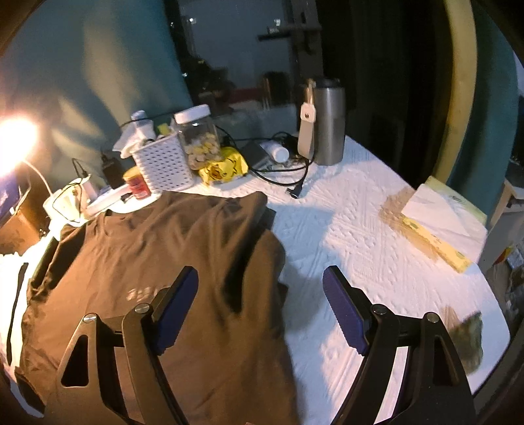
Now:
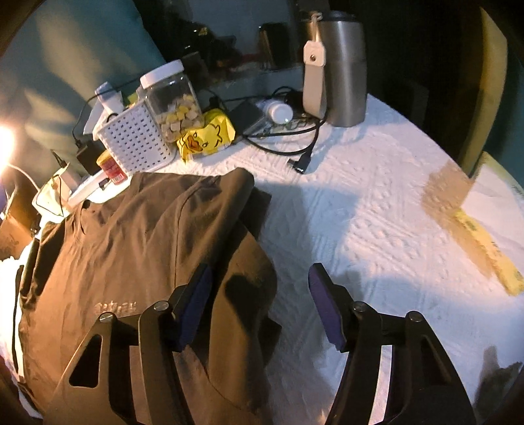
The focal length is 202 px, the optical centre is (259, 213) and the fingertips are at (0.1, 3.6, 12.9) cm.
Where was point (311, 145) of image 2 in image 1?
[302, 179]
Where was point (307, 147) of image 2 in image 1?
[299, 180]
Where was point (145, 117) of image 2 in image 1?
[177, 147]
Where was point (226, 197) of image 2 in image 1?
[250, 209]
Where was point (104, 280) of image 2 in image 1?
[138, 272]
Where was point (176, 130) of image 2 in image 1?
[201, 161]
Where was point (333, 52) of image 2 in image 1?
[321, 110]
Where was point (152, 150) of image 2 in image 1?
[178, 174]
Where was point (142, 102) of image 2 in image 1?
[176, 134]
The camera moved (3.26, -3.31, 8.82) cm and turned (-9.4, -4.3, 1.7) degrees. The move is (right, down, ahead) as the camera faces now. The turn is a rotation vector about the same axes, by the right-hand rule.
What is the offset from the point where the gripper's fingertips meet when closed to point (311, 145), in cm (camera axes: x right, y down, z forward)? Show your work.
Same point in image 1: (302, 179)
Lens distortion: small
With the camera's turn undone = (302, 179) rotated by (9.4, 4.3, -1.7) degrees = (319, 141)
Parallax in x = 319 − 311 = 8 px, too small to triangulate
Depth ≈ 22.1 cm
Right of the camera ≈ 6.1 cm
Down from the camera ≈ -7.9 cm
Offset = (right, down, depth) − fingertips = (6.1, -7.9, 22.1) − (0.1, 3.6, 12.9) = (6.0, -11.5, 9.2) cm
Is that point where the fingertips would close? no
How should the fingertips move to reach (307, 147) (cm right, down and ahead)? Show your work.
Same point in image 1: (299, 180)
Lens distortion: small
With the camera's turn undone = (299, 180) rotated by (9.4, 4.3, -1.7) degrees = (316, 142)
Parallax in x = 316 − 307 = 9 px, too small to triangulate
Depth ≈ 22.4 cm
Right of the camera ≈ 5.6 cm
Down from the camera ≈ -7.7 cm
Offset = (right, down, depth) − fingertips = (5.6, -7.7, 22.4) − (0.1, 3.6, 12.9) = (5.5, -11.3, 9.5) cm
Is that point where the fingertips would close? no
